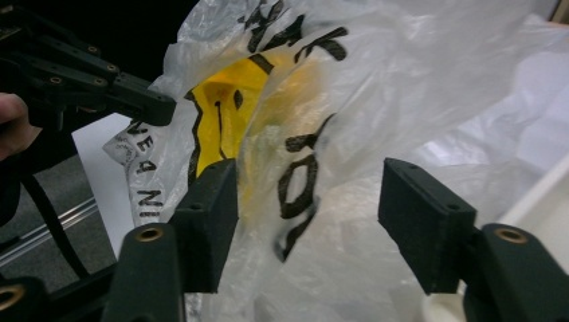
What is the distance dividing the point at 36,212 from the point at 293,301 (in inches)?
58.54

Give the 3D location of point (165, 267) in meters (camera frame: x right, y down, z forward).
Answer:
(-0.023, 0.021, 0.057)

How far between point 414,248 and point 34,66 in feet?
0.724

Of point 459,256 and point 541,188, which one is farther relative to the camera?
point 541,188

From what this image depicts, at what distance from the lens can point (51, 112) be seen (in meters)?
0.170

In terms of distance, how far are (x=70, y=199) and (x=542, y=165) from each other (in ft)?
4.875

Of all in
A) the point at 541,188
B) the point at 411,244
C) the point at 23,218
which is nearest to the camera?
the point at 411,244

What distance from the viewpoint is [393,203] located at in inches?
3.65

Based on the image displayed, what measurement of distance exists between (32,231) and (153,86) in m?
1.360

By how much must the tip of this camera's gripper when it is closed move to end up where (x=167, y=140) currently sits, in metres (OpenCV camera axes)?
(-0.092, -0.021, 0.095)

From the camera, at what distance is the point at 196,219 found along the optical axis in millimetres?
71

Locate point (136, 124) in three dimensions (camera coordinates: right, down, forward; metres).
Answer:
(-0.108, -0.027, 0.213)

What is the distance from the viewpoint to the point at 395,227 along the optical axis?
3.62 inches

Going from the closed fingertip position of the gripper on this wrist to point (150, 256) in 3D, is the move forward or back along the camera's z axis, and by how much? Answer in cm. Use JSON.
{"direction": "back", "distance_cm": 5.2}

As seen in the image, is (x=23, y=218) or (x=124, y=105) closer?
(x=124, y=105)

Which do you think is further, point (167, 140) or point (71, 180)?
point (71, 180)

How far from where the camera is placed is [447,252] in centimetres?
7.2

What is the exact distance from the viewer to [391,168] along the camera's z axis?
9.3 centimetres

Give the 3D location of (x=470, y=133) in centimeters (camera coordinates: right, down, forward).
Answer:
(15.7, -2.3, 24.5)

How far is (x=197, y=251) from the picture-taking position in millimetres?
73

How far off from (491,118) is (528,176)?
6.4cm

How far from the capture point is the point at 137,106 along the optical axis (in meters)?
0.196

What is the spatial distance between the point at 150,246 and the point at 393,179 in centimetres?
7.1

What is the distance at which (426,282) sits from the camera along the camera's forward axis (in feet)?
0.253

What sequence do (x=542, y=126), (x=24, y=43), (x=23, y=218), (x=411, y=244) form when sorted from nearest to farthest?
(x=411, y=244)
(x=24, y=43)
(x=542, y=126)
(x=23, y=218)

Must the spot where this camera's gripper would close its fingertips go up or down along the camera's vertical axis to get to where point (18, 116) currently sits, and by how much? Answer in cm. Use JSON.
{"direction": "up", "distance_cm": 3.1}

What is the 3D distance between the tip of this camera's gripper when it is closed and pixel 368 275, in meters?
0.109
